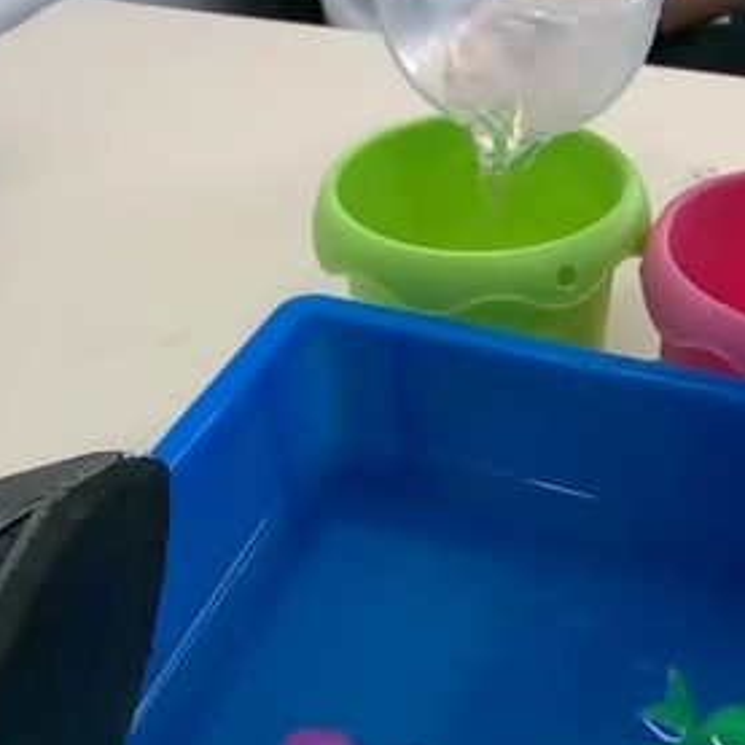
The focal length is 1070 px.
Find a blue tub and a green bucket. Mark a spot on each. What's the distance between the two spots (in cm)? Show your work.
Blue tub: at (453, 539), depth ≈ 34.6 cm
Green bucket: at (380, 197), depth ≈ 39.9 cm
Offset across the image ≈ 12.6 cm
Depth offset = 39.9 - 34.6 = 5.3 cm
Distance = sqrt(offset across the image^2 + depth offset^2) = sqrt(12.6^2 + 5.3^2) = 13.7 cm
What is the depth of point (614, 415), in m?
0.310
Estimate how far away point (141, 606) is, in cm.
8.8
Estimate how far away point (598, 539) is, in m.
0.330
